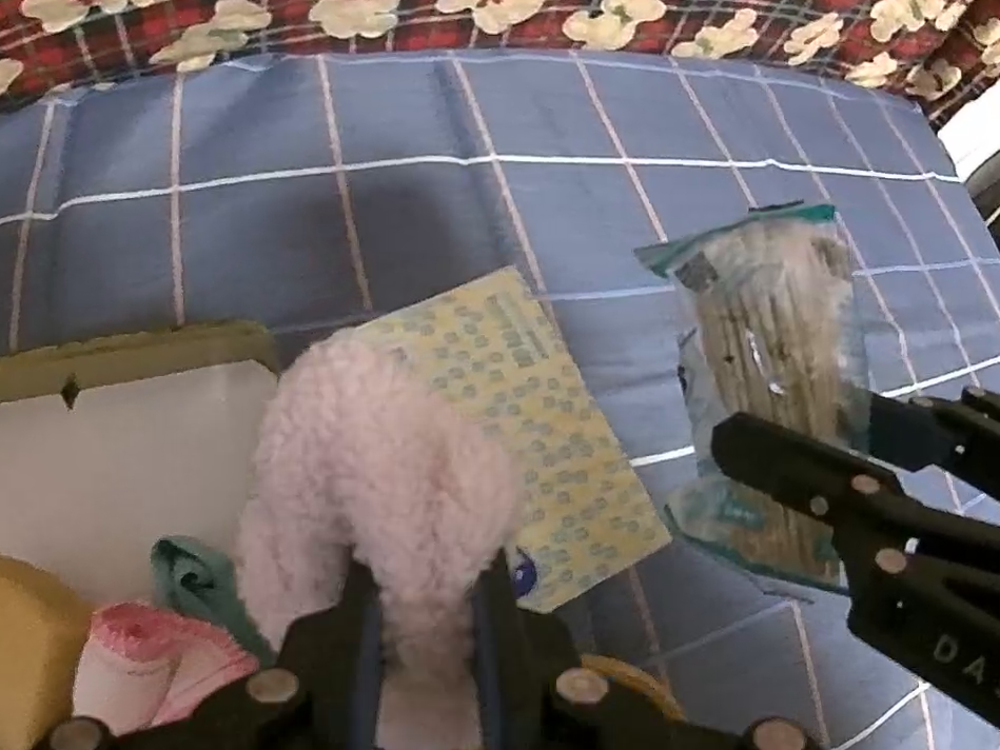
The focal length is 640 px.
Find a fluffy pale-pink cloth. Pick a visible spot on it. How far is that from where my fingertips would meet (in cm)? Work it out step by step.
Where the fingertips would meet: at (427, 567), depth ≈ 13.1 cm
Fluffy pale-pink cloth: at (368, 462), depth ≈ 11.3 cm
Forward = object depth − fingertip depth = 11.3 − 13.1 = -1.8 cm
Right of the fingertips ≈ -1.0 cm
Down from the fingertips ≈ -2.4 cm
Total distance = √(forward² + right² + down²) = √((-1.8)² + (-1.0)² + (-2.4)²) = 3.2 cm
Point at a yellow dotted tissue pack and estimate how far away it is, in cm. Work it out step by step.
Pixel: (485, 343)
Opposite edges: (436, 297), (608, 578)
Span in the image = √((608 − 436)² + (578 − 297)²) = 329 px
Actual span ≈ 12.3 cm
Distance = focal length × actual span ÷ span in the image = 640 × 12.3 ÷ 329 = 23.9 cm
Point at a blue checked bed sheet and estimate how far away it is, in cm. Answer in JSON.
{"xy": [309, 196], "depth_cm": 31.8}
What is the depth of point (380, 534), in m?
0.11
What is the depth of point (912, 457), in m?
0.14
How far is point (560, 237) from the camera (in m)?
0.33
